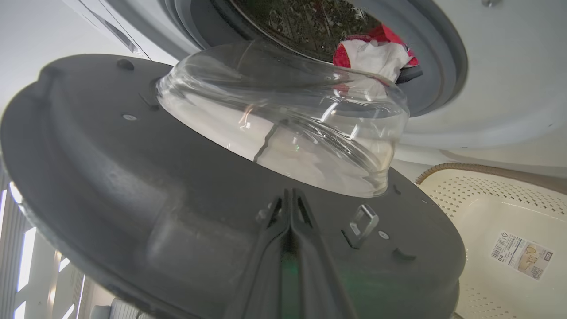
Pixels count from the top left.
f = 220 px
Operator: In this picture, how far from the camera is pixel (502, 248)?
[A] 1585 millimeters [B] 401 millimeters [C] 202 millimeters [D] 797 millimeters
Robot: [B] 401 millimeters
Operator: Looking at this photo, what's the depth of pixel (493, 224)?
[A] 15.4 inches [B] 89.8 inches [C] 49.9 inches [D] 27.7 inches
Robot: [A] 15.4 inches
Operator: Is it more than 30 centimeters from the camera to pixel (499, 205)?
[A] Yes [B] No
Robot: [A] Yes
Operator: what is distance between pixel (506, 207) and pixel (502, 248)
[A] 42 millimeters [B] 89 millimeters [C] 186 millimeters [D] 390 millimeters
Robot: [B] 89 millimeters
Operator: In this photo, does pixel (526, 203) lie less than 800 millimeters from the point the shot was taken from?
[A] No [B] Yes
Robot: [B] Yes
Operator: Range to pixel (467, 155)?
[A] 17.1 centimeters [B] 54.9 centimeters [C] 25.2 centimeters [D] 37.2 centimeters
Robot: [D] 37.2 centimeters
